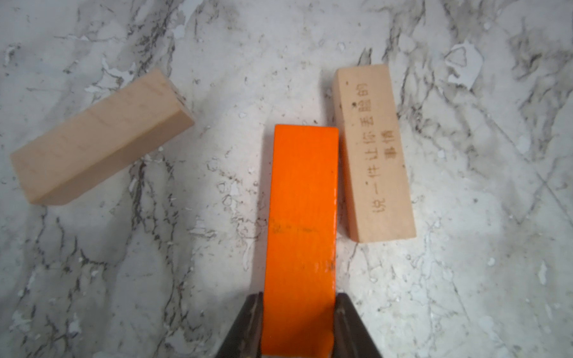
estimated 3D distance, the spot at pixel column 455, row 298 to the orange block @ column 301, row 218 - 83 mm.
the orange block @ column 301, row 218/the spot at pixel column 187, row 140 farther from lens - The spot at pixel column 187, row 140.
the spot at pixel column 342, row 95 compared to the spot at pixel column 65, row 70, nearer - The spot at pixel column 342, row 95.
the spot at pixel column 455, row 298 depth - 98 mm.
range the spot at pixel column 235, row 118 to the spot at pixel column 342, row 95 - 55 mm.
